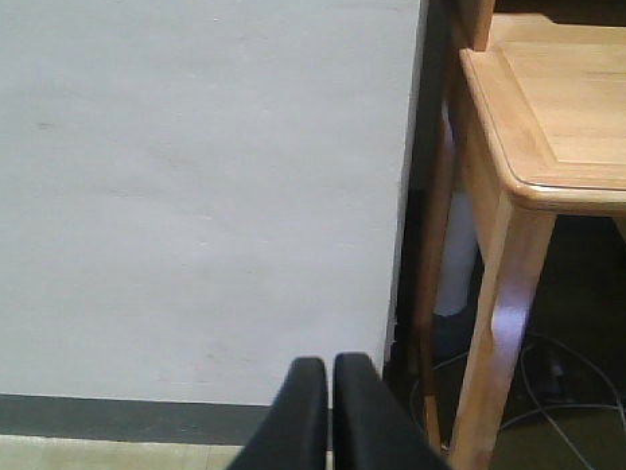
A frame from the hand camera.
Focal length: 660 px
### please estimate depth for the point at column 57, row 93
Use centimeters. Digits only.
81

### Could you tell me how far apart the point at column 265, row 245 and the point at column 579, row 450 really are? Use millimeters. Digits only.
728

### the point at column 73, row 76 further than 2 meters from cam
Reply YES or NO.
NO

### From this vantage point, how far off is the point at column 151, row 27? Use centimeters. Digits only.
76

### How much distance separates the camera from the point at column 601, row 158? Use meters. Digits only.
0.56

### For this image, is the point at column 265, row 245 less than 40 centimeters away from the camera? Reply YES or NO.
NO

